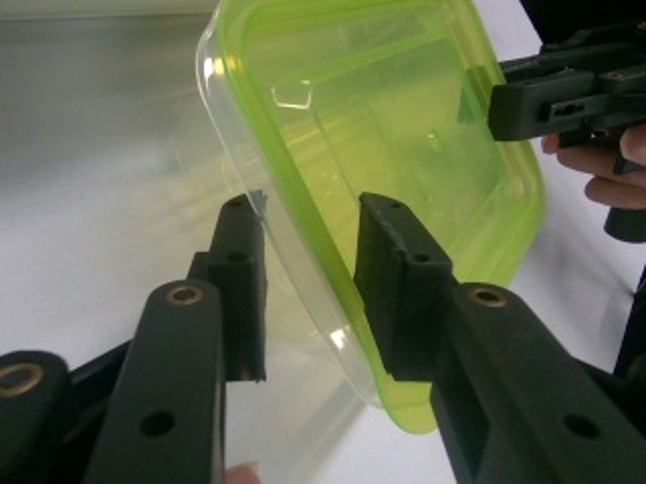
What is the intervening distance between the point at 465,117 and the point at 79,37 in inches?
6.02

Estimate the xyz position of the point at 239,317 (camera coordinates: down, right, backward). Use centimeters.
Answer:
(1.4, -1.6, -8.0)

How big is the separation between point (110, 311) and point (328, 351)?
3.00 inches

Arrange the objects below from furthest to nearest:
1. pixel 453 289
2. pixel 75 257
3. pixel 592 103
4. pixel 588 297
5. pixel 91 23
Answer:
1. pixel 588 297
2. pixel 592 103
3. pixel 91 23
4. pixel 75 257
5. pixel 453 289

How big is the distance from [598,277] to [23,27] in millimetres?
403

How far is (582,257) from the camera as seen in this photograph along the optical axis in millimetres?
358

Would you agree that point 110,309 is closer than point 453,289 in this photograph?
No

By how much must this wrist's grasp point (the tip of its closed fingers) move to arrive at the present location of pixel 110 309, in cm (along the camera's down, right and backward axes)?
(2.2, -5.0, -0.2)

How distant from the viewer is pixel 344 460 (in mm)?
146

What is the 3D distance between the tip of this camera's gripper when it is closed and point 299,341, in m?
0.057

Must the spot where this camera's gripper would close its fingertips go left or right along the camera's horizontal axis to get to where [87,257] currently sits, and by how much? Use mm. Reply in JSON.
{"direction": "left", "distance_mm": 56}

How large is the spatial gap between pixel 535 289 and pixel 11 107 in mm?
286

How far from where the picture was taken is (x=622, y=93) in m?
0.186

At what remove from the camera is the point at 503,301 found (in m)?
0.077

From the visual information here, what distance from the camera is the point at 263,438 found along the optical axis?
0.421 ft

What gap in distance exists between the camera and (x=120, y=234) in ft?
0.385

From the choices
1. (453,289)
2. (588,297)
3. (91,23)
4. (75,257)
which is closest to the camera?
(453,289)

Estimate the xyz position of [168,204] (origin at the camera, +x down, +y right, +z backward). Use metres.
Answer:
(-0.011, -0.048, -0.131)

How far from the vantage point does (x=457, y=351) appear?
0.071m

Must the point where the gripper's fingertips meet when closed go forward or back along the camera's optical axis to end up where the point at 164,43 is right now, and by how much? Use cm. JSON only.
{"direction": "forward", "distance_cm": 4.1}

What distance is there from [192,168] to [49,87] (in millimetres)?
46

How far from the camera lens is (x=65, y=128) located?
0.380 feet

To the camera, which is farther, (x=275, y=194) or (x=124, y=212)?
(x=124, y=212)

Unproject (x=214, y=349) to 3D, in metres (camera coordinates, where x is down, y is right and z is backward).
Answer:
(0.015, -0.015, -0.060)

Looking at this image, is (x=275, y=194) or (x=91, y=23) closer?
(x=275, y=194)

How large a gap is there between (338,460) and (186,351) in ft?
0.343

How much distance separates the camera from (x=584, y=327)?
0.316 m
